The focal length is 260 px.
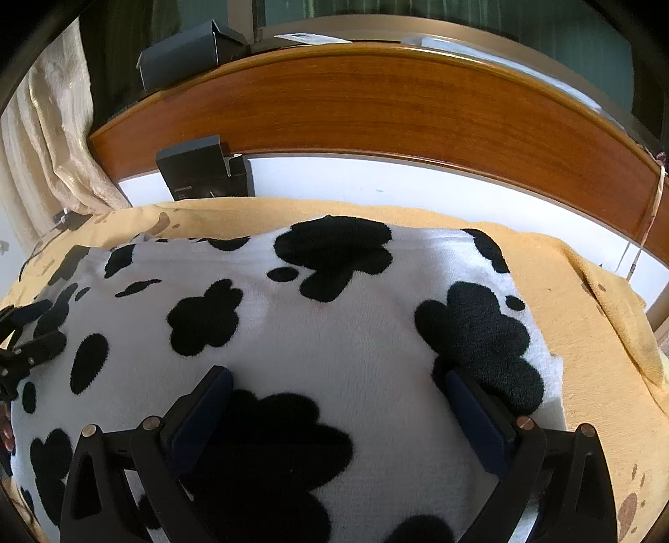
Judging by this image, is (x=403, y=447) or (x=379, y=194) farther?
(x=379, y=194)

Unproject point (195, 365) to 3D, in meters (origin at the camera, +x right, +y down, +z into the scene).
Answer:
(-0.064, 0.033, 0.099)

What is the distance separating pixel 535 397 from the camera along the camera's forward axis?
78 millimetres

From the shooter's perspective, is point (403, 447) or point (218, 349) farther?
point (218, 349)

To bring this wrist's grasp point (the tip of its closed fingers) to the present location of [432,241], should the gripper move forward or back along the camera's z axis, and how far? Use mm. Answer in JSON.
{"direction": "forward", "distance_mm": 24}

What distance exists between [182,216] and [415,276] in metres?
0.266

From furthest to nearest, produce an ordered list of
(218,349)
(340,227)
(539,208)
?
(539,208) > (340,227) > (218,349)

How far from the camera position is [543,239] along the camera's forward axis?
21.1 cm

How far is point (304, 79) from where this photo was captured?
0.548 ft

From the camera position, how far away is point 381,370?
0.311 feet

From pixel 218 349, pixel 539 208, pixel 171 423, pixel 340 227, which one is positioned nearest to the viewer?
pixel 171 423

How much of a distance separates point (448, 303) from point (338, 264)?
63 millimetres

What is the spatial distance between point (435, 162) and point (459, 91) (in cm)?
7.5

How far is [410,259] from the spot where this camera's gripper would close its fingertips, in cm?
6.9

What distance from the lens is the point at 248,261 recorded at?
15.5 cm

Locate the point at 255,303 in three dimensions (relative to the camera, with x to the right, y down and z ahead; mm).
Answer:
(-43, 6, 127)

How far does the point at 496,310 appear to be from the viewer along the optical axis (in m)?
0.112

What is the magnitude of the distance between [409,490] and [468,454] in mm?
26

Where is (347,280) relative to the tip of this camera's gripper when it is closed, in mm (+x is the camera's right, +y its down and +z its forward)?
(3, -42, 3)

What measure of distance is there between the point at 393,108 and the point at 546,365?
21.5cm

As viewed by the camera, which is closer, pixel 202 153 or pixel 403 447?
pixel 403 447

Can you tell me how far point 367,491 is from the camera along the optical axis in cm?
6.4

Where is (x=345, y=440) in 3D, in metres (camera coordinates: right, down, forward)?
(0.002, 0.051, 0.078)

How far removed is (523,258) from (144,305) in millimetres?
302

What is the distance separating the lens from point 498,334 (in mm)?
101

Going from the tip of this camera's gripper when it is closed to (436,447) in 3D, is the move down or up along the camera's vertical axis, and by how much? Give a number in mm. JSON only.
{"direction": "down", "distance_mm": 19}

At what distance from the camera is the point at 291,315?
0.119 metres
